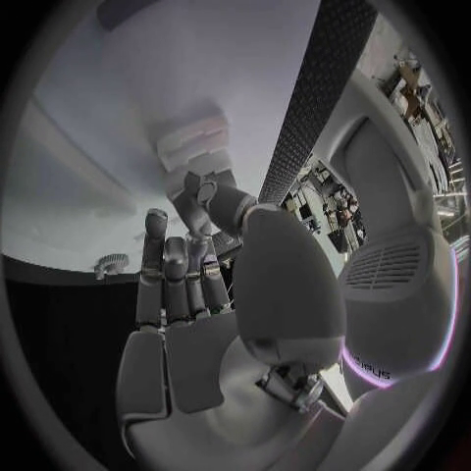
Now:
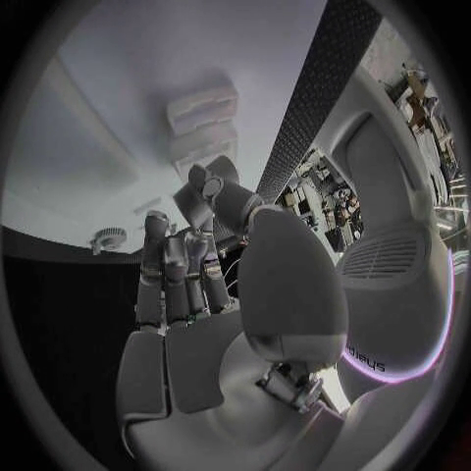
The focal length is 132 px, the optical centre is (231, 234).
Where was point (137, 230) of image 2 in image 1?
[139, 253]
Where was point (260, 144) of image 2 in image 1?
[256, 165]
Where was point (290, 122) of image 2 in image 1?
[286, 138]
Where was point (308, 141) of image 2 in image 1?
[305, 154]
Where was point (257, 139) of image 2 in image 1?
[253, 161]
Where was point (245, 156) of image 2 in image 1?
[242, 178]
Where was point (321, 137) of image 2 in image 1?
[319, 147]
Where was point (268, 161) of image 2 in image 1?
[265, 178]
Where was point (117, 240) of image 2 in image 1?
[119, 265]
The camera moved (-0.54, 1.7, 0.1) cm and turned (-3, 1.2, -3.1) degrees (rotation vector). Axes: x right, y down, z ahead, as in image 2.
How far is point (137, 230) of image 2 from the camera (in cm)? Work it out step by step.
Match in image 1: (139, 253)
Lens distortion: too large to triangulate
Depth: about 22.9 cm
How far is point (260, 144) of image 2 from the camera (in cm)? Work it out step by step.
Match in image 1: (256, 165)
Lens distortion: too large to triangulate
Depth: about 15.9 cm
